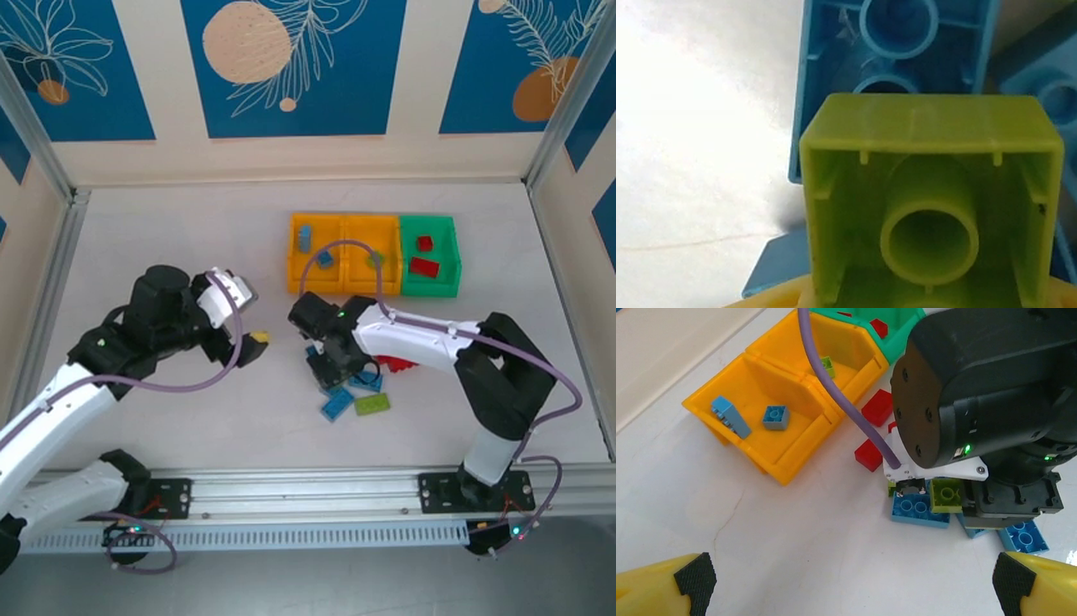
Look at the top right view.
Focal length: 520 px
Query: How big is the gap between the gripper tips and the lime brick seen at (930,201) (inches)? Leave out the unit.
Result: 1.5
